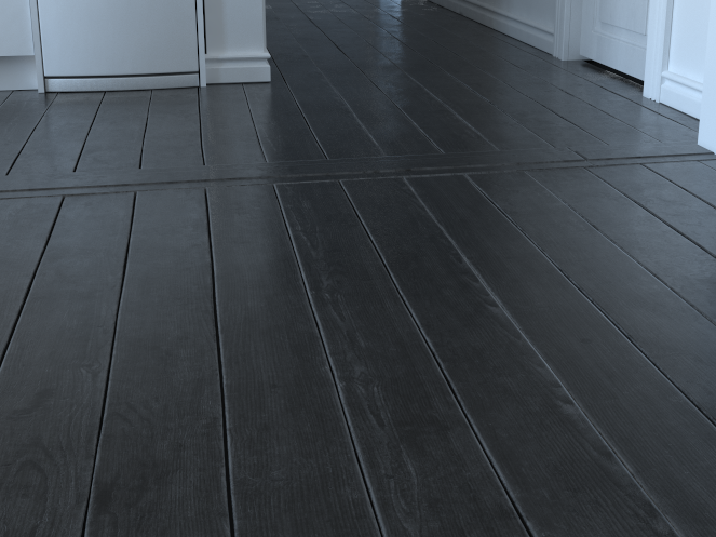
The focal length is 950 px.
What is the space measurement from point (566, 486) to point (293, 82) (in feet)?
8.99

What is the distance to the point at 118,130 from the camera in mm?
3020

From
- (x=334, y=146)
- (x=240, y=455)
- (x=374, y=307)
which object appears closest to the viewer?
(x=240, y=455)

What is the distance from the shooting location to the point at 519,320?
171 centimetres

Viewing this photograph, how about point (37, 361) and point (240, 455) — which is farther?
point (37, 361)

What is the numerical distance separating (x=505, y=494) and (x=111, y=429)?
0.56m

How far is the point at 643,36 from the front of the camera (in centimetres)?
362

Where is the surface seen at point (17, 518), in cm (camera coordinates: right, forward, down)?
(-41, 121, 30)

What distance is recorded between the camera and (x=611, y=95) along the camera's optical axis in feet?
11.5

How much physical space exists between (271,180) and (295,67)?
1698 mm

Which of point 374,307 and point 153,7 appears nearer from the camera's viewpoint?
point 374,307

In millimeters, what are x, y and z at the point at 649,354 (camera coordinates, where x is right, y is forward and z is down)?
(482, 1590, 141)

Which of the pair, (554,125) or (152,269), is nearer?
(152,269)

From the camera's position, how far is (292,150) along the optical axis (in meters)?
2.79

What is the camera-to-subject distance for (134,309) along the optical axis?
1.76m

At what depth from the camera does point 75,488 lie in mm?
1265

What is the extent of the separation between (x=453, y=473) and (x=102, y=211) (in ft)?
4.27

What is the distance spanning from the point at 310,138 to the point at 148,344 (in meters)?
1.40

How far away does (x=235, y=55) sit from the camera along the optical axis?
369 centimetres

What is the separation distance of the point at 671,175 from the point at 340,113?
3.86 feet

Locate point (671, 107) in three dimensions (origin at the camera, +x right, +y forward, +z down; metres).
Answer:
(1.11, 3.31, -0.57)

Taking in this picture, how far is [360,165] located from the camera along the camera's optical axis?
262cm

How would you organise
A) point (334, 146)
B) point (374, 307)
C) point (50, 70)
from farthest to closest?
point (50, 70)
point (334, 146)
point (374, 307)
